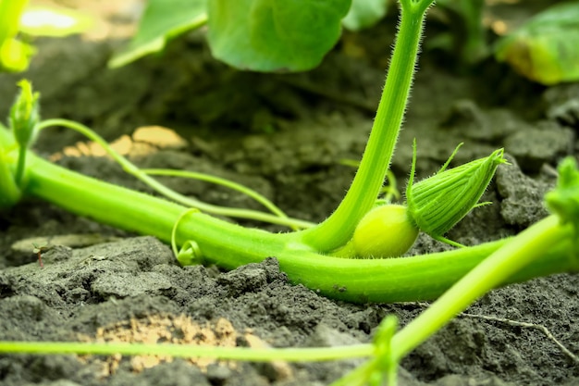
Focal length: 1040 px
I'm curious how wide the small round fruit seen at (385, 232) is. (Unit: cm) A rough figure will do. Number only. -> 2
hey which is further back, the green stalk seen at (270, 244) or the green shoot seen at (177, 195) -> green shoot
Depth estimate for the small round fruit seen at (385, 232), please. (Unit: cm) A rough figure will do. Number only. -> 40
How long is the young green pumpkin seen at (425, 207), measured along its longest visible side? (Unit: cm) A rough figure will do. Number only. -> 7
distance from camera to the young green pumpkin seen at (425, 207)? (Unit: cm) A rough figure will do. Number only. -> 39
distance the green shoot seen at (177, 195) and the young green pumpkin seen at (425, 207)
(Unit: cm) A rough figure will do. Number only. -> 15
